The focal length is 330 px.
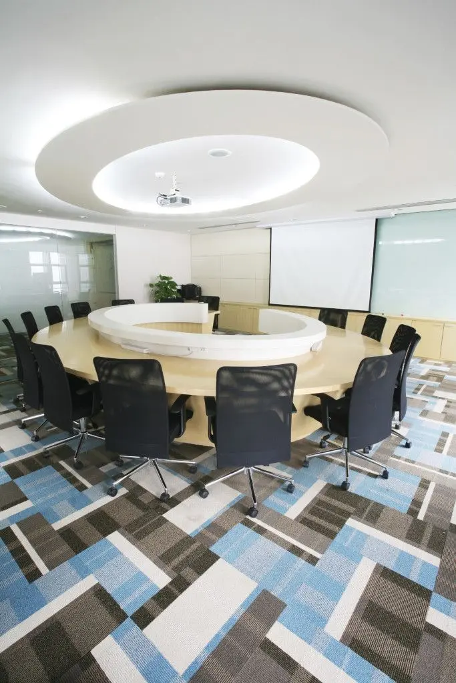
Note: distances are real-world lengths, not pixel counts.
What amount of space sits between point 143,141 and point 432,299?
6579 millimetres

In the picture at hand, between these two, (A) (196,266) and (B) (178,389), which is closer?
(B) (178,389)

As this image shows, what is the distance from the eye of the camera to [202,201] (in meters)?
6.78

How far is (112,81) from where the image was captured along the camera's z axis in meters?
2.27

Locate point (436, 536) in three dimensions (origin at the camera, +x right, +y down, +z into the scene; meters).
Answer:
(1.44, 1.35, 2.30)

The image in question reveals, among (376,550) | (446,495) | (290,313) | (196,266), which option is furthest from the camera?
(196,266)

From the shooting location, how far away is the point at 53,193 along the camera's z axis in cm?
487

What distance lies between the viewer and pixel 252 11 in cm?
164

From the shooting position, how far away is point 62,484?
280cm

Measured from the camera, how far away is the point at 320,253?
850 centimetres

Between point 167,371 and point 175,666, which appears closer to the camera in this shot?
point 175,666

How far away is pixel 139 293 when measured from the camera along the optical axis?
9.62m

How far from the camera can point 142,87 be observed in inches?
92.7

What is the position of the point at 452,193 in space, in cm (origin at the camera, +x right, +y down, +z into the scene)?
(362, -239, 538)

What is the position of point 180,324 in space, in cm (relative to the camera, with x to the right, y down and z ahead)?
(-99, -35, 694)

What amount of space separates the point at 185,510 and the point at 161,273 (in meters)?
8.60

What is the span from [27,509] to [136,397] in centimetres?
121

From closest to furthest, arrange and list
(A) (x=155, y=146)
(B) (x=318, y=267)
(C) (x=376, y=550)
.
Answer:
(C) (x=376, y=550) → (A) (x=155, y=146) → (B) (x=318, y=267)

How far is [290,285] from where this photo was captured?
9094 millimetres

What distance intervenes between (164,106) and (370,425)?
9.54 ft

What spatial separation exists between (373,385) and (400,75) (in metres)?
2.12

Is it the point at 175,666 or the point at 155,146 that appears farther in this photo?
the point at 155,146

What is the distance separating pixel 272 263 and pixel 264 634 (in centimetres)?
858
